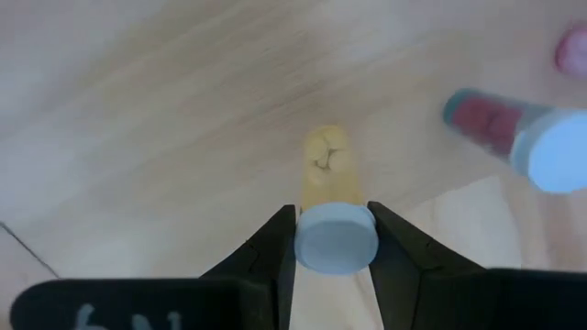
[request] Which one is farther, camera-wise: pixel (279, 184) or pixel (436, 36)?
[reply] Pixel (279, 184), by depth.
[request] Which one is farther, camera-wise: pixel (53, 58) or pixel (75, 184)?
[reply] Pixel (75, 184), by depth.
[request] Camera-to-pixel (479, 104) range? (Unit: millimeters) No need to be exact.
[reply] Maybe 133 millimeters.
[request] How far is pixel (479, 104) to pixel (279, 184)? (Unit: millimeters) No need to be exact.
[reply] Close to 102 millimeters.
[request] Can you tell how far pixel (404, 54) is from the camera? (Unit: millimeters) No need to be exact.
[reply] I'd estimate 132 millimeters.
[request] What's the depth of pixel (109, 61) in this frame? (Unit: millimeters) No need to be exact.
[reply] Pixel (109, 61) sits about 131 millimeters away.
